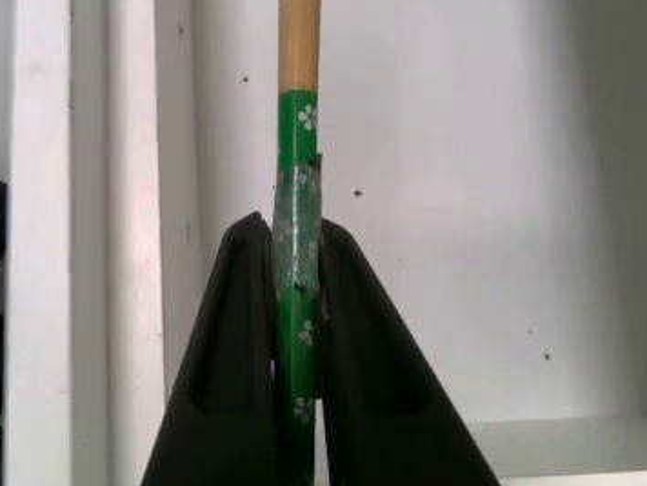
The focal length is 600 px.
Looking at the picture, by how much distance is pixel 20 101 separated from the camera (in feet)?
0.518

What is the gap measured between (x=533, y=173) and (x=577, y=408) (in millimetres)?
128

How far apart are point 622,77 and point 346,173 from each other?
0.554ft

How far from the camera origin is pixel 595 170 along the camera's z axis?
35.0 cm

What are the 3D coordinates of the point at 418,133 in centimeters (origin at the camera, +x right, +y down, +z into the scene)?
(5.2, -6.2, 34.7)

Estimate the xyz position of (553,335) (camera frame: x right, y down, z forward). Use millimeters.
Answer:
(120, 50, 330)

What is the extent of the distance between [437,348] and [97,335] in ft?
0.660

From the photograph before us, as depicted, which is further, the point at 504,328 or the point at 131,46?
the point at 504,328

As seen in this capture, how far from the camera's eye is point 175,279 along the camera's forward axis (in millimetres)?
218

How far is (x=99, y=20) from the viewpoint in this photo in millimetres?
193

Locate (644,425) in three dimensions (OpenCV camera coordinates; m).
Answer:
(0.149, 0.086, 0.295)

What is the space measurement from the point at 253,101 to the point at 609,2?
217 mm

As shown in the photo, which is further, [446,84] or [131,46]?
[446,84]

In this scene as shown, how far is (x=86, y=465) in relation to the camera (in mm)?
153

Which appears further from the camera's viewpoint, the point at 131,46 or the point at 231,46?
the point at 231,46

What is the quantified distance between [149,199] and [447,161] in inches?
7.89

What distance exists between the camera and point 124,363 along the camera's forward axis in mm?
181

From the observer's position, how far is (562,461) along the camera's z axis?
0.679ft

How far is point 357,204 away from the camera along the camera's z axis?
13.24 inches

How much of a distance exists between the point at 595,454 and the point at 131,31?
22.4 cm

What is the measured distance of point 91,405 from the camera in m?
0.161
